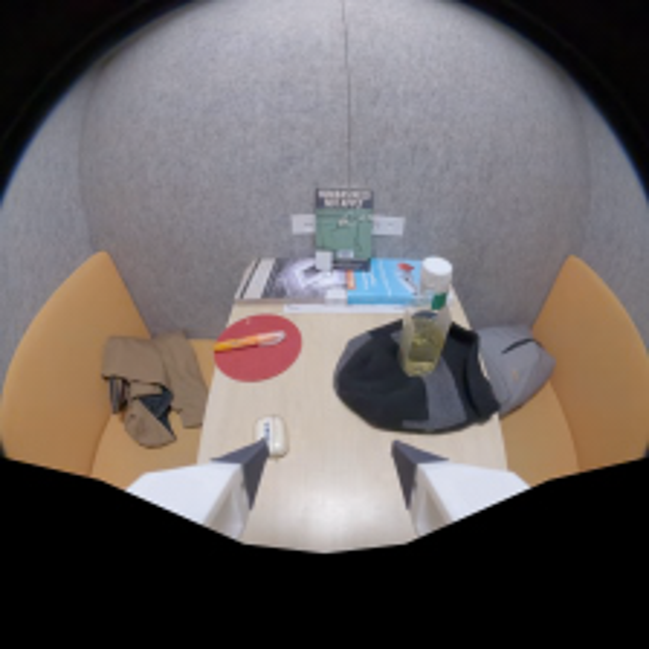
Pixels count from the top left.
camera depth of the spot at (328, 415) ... 36.2 centimetres
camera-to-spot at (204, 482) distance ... 7.1 centimetres
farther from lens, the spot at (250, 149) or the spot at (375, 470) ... The spot at (250, 149)
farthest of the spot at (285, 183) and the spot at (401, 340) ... The spot at (285, 183)
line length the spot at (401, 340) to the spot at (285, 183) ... 45.8 centimetres
